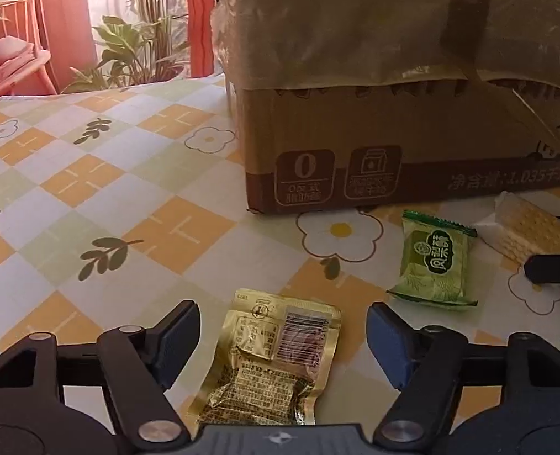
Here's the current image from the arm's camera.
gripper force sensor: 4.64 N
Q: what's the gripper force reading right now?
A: the gripper force is reading 4.64 N.
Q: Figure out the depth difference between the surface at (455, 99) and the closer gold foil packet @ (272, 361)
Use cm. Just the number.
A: 3.2
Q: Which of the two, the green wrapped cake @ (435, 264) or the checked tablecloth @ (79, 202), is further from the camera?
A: checked tablecloth
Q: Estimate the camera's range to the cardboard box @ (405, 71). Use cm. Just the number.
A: 20.5
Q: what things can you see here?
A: cardboard box, gold packet, green packet, clear wrapper, tablecloth, plant, black gripper
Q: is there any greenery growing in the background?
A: yes, there is
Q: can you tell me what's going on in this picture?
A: a black gripper is reaching over a patterned tablecloth where a few small wrapped packets lie in front of a brown cardboard box.
